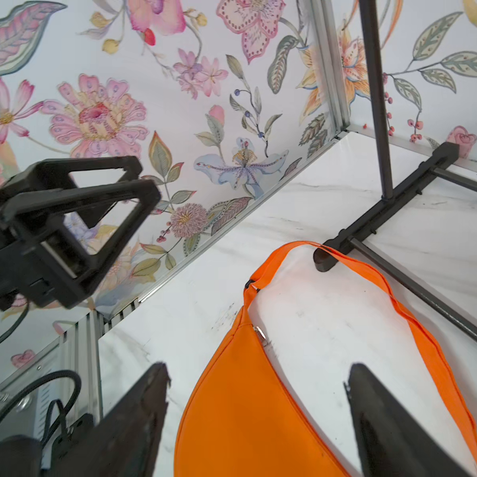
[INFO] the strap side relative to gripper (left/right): right
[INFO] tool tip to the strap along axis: 0.15 meters
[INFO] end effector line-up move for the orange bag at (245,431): left: 0.01 meters; down: 0.25 meters
